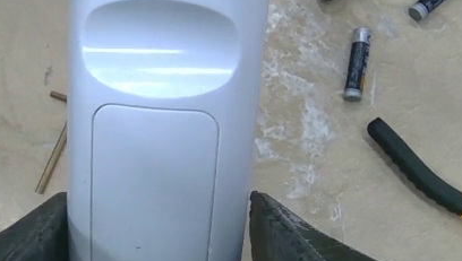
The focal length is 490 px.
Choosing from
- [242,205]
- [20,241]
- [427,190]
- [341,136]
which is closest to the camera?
[20,241]

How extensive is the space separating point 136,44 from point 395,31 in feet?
0.74

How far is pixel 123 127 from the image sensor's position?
4.14 inches

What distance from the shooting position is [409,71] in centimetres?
28.8

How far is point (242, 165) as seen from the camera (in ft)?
0.38

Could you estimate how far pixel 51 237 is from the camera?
107mm

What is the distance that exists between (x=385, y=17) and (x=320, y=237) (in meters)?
0.22

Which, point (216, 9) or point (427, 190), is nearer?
point (216, 9)

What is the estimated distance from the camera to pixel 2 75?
12.05 inches

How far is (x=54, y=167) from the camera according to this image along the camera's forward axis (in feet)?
0.94

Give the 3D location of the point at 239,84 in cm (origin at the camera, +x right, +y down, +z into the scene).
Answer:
(0.1, -1.0, 10.7)

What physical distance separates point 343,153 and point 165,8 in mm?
197

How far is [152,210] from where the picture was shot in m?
0.11

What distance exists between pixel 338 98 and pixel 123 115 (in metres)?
0.20

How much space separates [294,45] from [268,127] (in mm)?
52

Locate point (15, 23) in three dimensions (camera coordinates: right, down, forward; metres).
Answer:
(-0.146, -0.073, 0.315)

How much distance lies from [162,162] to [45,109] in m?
0.22

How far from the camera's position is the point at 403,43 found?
0.29m

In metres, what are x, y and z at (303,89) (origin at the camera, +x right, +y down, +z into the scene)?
(0.041, -0.024, 0.289)

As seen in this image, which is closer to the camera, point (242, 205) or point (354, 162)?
point (242, 205)

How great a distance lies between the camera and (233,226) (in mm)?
117

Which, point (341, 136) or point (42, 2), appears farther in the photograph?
point (42, 2)

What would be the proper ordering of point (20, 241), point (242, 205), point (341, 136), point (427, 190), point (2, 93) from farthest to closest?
1. point (2, 93)
2. point (341, 136)
3. point (427, 190)
4. point (242, 205)
5. point (20, 241)
